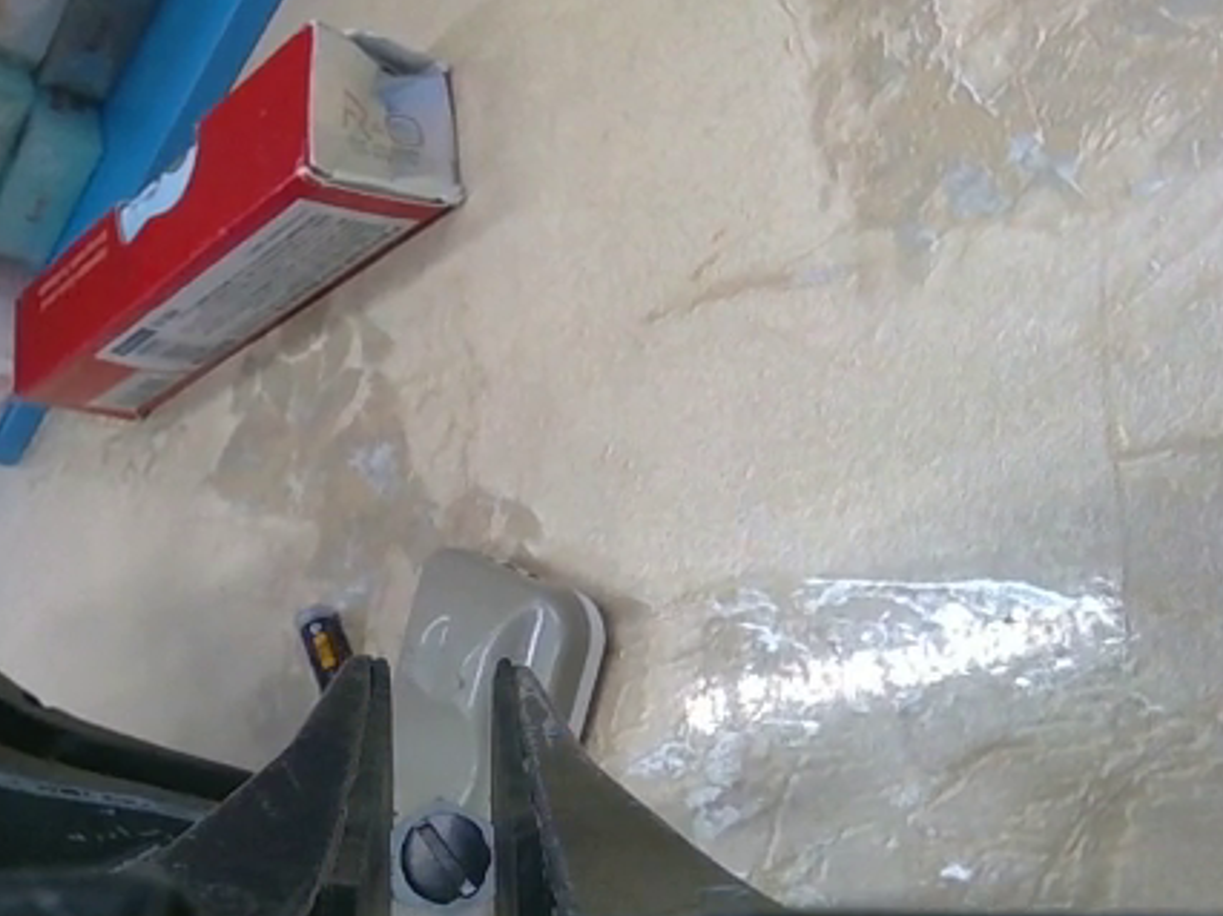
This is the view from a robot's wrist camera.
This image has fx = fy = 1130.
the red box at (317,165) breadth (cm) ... 5.2
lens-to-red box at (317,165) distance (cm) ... 25.5
